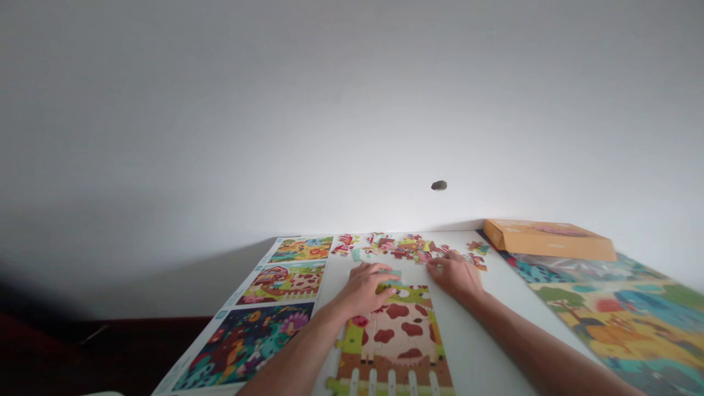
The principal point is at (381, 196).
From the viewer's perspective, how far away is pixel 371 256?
0.458 metres

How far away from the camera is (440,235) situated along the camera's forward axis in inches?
21.22

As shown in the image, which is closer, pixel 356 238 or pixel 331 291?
pixel 331 291

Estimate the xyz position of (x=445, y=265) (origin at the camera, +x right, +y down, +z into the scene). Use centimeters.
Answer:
(13.1, 19.0, 35.3)

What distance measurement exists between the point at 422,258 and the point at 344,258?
0.673ft

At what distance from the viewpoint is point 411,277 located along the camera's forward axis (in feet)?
1.269

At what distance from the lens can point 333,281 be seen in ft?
1.240

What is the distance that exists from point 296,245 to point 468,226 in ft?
1.782

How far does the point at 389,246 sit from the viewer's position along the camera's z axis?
0.489m

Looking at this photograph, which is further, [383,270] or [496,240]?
[496,240]

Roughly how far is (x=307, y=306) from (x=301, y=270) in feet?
0.357

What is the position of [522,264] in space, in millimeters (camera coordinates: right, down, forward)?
(339, 220, 412)

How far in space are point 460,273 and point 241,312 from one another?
0.423 metres

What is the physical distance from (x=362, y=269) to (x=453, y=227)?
1.110 feet

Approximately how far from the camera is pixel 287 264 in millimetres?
435

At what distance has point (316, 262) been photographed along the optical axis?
1.436 ft

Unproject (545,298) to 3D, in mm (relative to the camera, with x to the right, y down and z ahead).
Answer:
(318, 265, 330)

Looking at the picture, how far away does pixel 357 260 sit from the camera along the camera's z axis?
17.43 inches

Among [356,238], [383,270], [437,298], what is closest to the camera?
[437,298]

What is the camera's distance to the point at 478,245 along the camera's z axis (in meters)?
0.488

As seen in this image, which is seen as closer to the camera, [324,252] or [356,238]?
[324,252]

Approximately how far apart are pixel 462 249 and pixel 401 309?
10.13 inches

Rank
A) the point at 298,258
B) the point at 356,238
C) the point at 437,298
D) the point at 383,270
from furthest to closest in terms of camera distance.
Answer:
the point at 356,238
the point at 298,258
the point at 383,270
the point at 437,298
